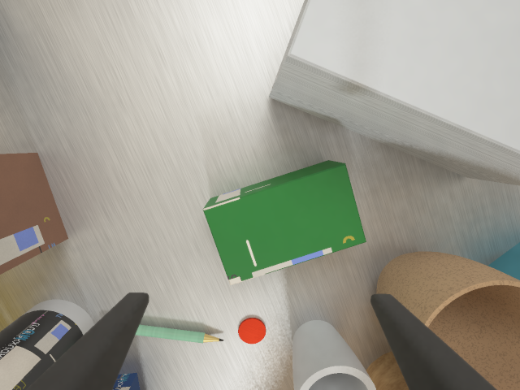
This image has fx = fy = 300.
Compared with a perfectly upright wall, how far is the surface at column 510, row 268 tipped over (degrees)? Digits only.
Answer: 0
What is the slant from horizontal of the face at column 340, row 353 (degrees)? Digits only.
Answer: 86
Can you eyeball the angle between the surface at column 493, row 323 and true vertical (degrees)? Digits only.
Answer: 8
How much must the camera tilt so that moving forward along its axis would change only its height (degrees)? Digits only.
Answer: 10
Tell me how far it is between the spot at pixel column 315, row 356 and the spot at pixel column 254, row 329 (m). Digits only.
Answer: 0.058
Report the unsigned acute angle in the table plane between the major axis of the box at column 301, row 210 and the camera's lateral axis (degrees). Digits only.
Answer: 18
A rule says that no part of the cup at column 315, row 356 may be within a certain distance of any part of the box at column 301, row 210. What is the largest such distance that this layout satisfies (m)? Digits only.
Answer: 0.061
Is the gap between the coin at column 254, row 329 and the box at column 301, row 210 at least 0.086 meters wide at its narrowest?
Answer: no
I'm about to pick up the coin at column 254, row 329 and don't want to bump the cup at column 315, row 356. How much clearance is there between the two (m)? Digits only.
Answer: 0.022
